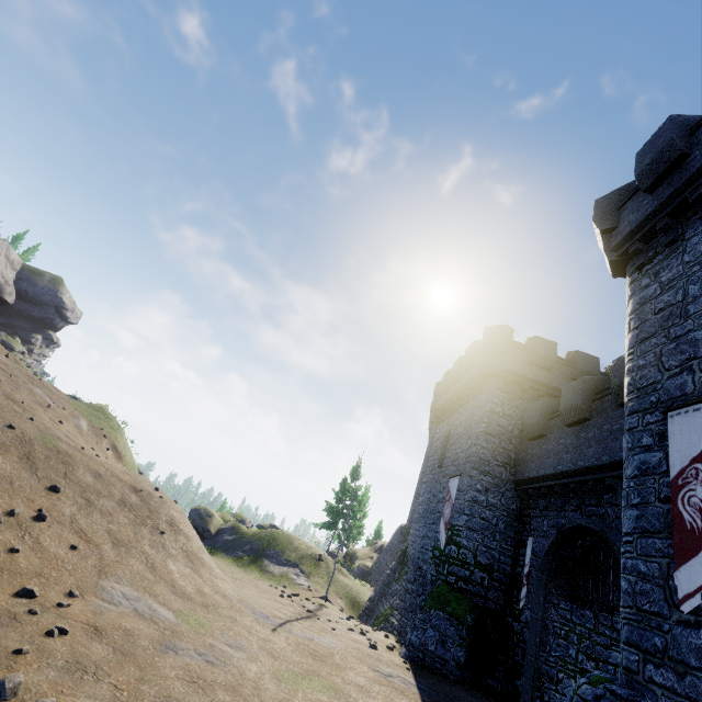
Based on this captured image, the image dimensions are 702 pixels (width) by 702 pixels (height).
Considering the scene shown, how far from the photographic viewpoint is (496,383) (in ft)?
67.5

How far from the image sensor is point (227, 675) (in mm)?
7309

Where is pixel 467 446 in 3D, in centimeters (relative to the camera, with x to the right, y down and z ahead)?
(670, 550, 2012)

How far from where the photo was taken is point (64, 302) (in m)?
71.6

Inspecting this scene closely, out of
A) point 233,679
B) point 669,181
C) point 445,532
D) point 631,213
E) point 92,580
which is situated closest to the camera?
point 233,679

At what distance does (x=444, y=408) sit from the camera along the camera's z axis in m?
27.6

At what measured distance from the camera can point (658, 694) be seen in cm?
606

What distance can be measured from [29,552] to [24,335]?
83535 mm

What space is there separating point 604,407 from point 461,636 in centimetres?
1090

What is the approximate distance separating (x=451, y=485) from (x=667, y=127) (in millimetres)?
17727

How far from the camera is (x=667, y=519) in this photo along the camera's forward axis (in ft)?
23.2

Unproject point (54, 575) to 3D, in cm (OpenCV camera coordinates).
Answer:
(-681, 515, 805)

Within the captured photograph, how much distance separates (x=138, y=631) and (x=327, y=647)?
6.43 m

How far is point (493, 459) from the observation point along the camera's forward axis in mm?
18656

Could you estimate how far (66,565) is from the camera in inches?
339

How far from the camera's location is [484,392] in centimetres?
2084

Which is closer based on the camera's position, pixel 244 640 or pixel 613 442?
pixel 244 640

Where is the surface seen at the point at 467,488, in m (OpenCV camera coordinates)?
(6.02, 7.09, 18.08)

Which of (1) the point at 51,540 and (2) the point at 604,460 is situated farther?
(2) the point at 604,460

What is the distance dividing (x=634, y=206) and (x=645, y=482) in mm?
8913

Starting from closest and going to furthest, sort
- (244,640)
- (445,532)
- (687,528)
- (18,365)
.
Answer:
1. (687,528)
2. (244,640)
3. (445,532)
4. (18,365)

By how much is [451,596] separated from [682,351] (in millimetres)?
13331

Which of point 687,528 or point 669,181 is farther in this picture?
point 669,181
